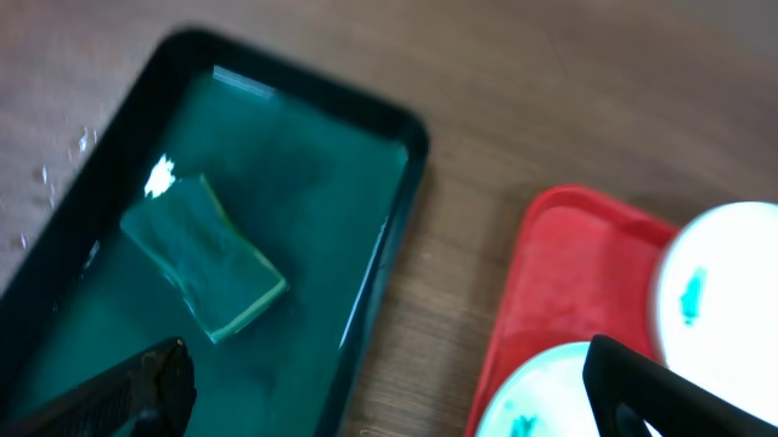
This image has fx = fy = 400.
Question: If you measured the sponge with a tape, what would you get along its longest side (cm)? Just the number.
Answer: 9.1

